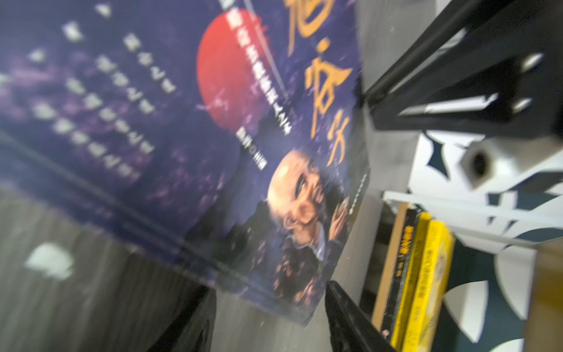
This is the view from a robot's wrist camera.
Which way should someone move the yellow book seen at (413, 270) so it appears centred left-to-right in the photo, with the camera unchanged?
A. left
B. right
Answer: A
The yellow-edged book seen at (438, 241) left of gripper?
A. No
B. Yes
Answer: A
